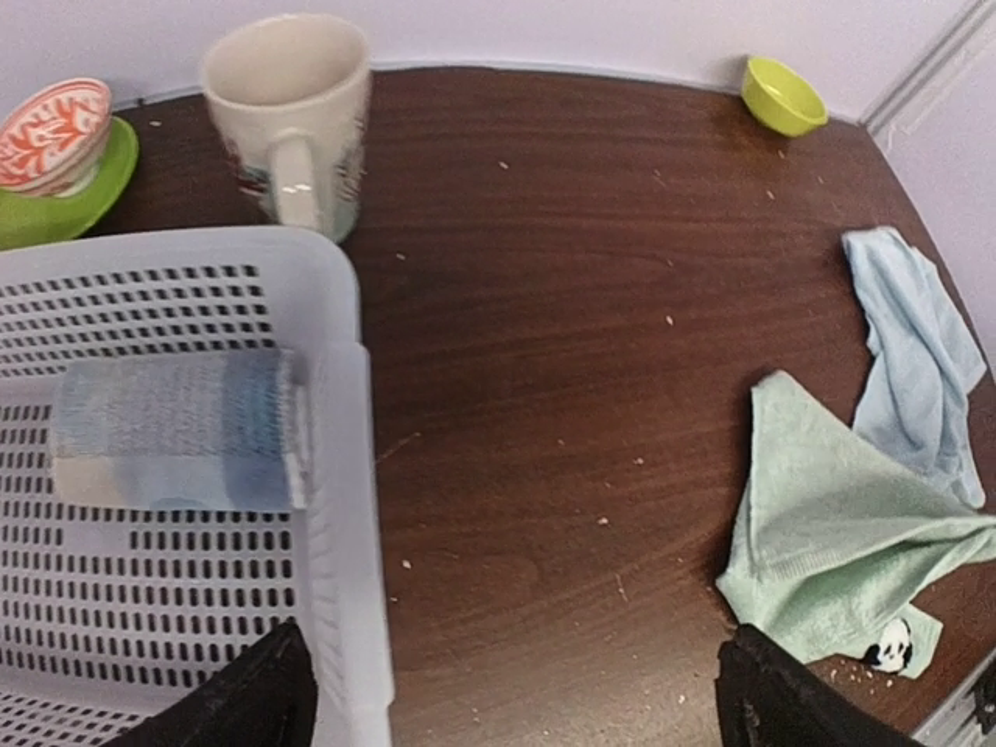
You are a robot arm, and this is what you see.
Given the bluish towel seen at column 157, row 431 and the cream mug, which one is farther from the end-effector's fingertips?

cream mug

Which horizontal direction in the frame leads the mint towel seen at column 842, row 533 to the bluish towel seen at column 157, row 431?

left

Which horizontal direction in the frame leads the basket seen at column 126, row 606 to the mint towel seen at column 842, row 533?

right

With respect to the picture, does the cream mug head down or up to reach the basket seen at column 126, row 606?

down

